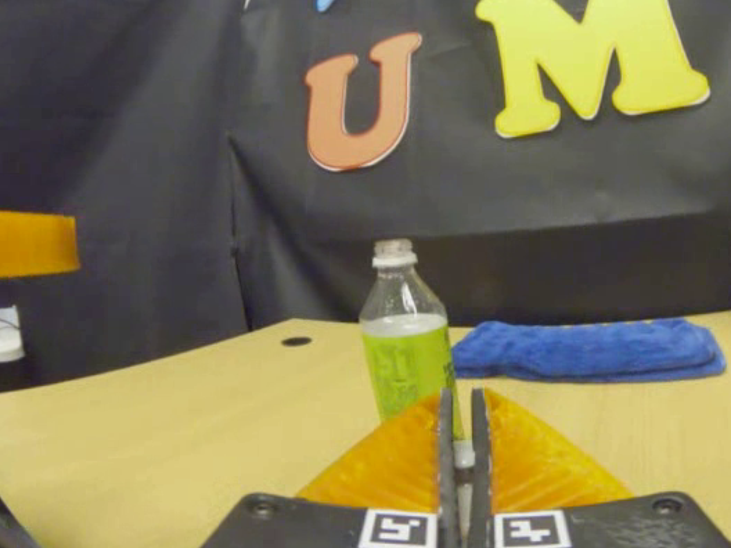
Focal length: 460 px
> How far off is the surface at (633, 375) from the surface at (643, 277), in centimetres? Leave out the unit.
21.9
> The bottle at (404, 336) — depth, in centimetres? Leave out the unit.
28.8
> Which is nearest the camera out of the surface at (137, 151) and the surface at (483, 172)?
surface at (483, 172)
> Relative to the camera, is the surface at (179, 455) nearer than the surface at (162, 291)?
yes
> Please report the distance between the lens and the surface at (360, 39). [centimetres] Leave out the unit.
84.9
> How far away from the viewer does the surface at (643, 277) sit, in centimetres? Leave out the unit.
55.9
> Guess how far the surface at (633, 375) is from the lens. [centimetres] Leave out the unit.
41.7
